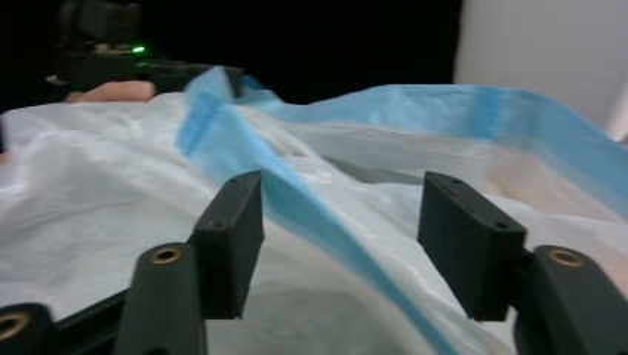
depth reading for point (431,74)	1.41 m
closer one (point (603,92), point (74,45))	point (74,45)
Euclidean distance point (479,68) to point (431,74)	0.44 m
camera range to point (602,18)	1.25 m
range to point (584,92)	1.37 m
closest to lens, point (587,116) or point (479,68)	point (587,116)
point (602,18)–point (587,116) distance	0.39 m
